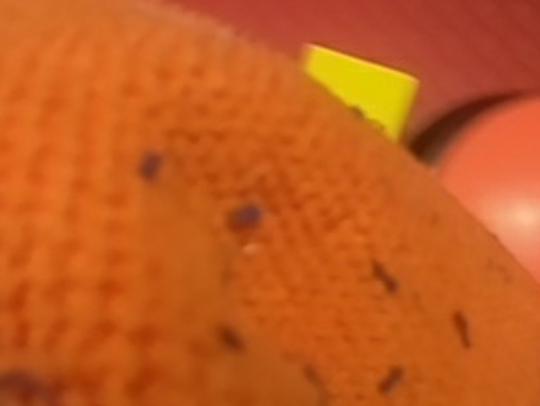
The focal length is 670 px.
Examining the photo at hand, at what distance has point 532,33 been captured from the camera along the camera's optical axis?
218mm

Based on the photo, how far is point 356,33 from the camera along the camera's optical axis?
8.34 inches

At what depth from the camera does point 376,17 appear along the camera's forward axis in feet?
0.701

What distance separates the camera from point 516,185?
0.168 meters

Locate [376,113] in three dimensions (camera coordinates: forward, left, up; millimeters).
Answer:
(182, -28, 24)

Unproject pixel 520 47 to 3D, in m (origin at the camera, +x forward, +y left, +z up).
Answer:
(0.217, -0.078, 0.048)

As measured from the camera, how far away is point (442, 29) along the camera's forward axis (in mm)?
215

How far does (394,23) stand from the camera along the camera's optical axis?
21.4cm

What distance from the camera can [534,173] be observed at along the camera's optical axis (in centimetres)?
16.9

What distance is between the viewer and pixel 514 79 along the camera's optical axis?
0.214 metres

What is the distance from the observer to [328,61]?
0.591 ft
